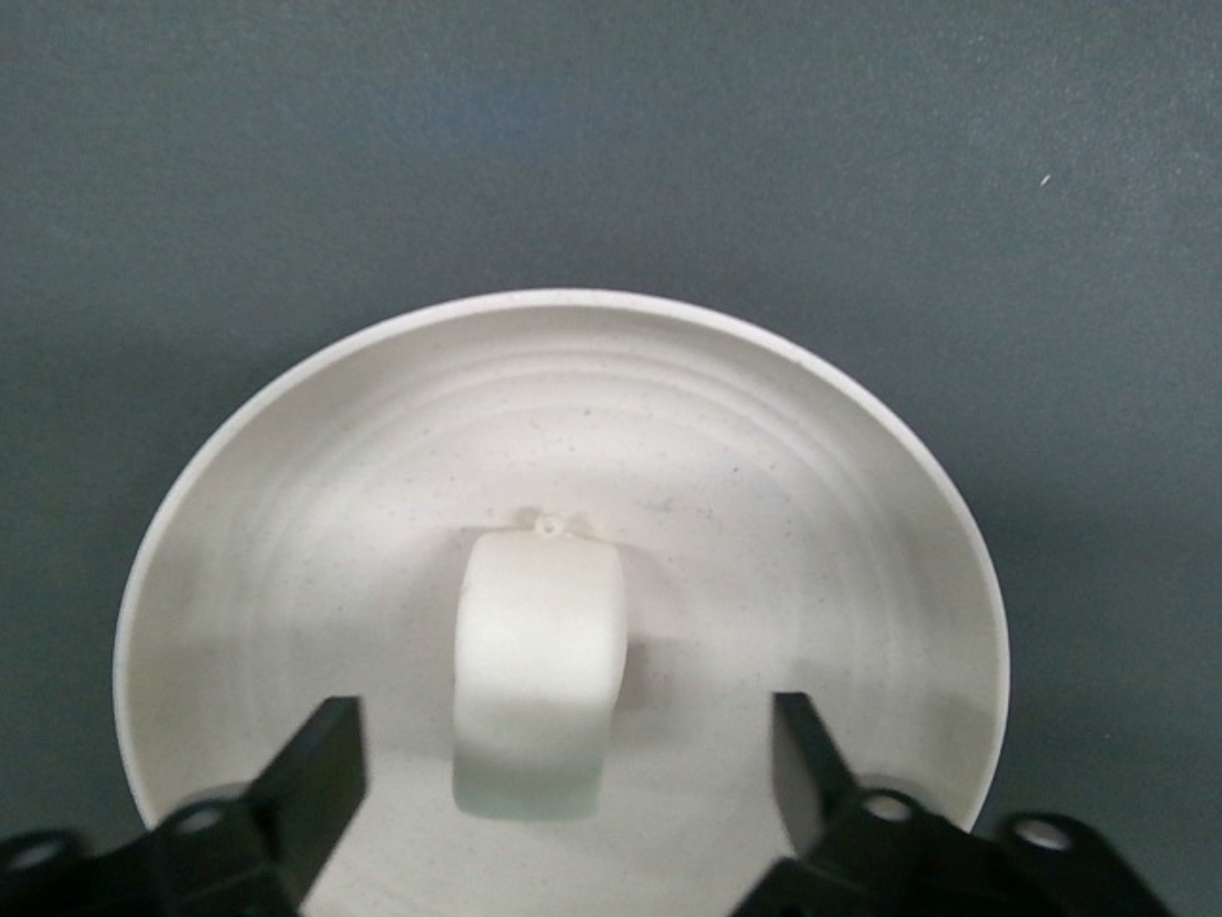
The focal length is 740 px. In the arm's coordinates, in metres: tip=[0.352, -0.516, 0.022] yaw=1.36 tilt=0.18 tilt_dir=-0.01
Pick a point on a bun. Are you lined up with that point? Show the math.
Bun: at (545, 661)
Going straight down, the gripper lands at: (570, 746)
Gap right in the image ≈ -0.004 m
Gap up in the image ≈ 0.024 m
Image right, in the arm's axes = (cos(yaw), sin(yaw)) = (cos(1.36), sin(1.36)) = (0.209, 0.978)
Image up, in the arm's axes = (-sin(yaw), cos(yaw)) = (-0.978, 0.209)
Move = gap right · image right + gap up · image up = -0.004 · (0.209, 0.978) + 0.024 · (-0.978, 0.209) = (-0.024, 0.001) m
Target = tip + move = (0.352, -0.516) + (-0.024, 0.001) = (0.328, -0.515) m
Length of the move = √((-0.024)² + 0.001²) = 0.024 m
Lined up (within 0.02 m)? 0.024 ≥ 0.02, so no
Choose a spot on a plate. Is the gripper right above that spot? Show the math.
Plate: at (289, 411)
Going straight down, the gripper lands at: (570, 746)
Gap right in the image ≈ -0.055 m
Gap up in the image ≈ 0.075 m
Image right, in the arm's axes = (cos(yaw), sin(yaw)) = (cos(1.36), sin(1.36)) = (0.209, 0.978)
Image up, in the arm's axes = (-sin(yaw), cos(yaw)) = (-0.978, 0.209)
Move = gap right · image right + gap up · image up = -0.055 · (0.209, 0.978) + 0.075 · (-0.978, 0.209) = (-0.085, -0.038) m
Target = tip + move = (0.352, -0.516) + (-0.085, -0.038) = (0.267, -0.554) m
Length of the move = √((-0.085)² + (-0.038)²) = 0.093 m
Lined up (within 0.02 m)? 0.093 ≥ 0.02, so no
